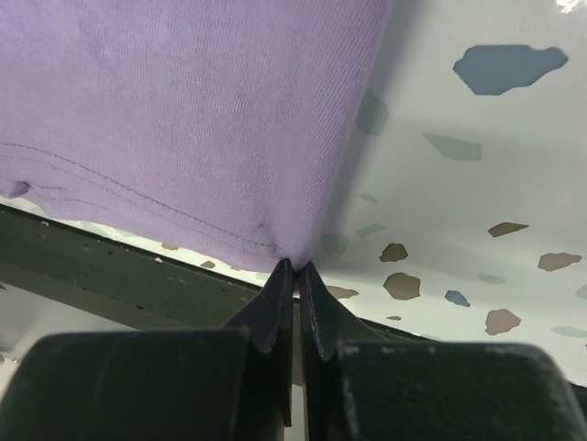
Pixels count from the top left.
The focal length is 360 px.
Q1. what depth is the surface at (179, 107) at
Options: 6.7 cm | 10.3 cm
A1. 10.3 cm

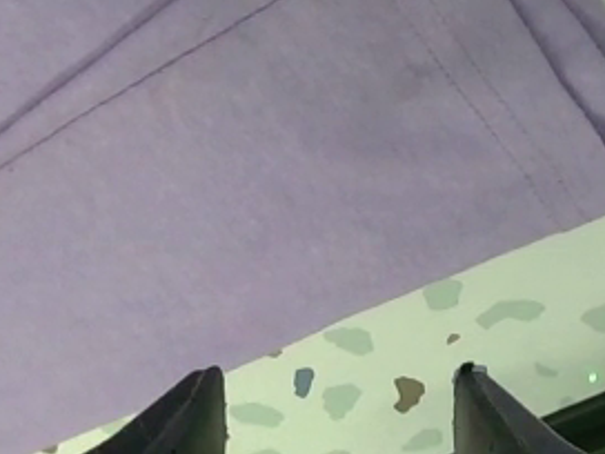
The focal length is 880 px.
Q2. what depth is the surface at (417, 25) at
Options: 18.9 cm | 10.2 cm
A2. 18.9 cm

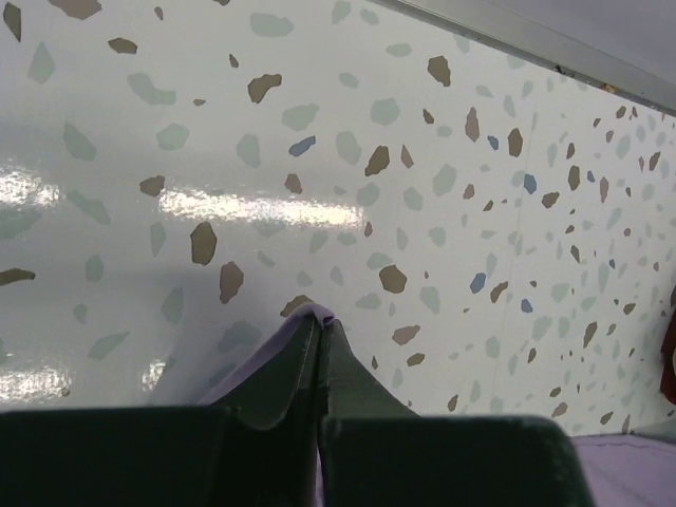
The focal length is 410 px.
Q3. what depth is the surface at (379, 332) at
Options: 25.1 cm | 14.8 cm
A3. 25.1 cm

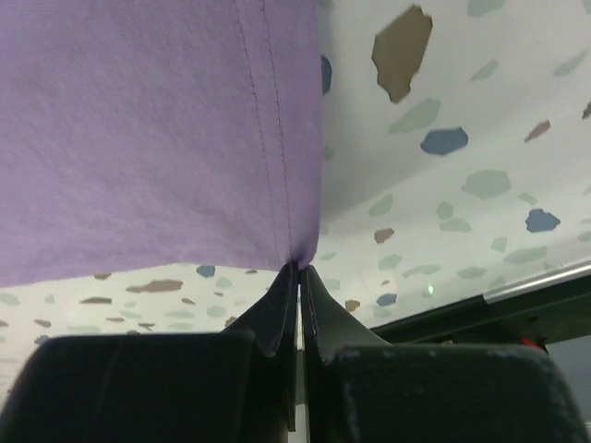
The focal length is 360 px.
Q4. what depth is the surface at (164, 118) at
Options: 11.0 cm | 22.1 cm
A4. 11.0 cm

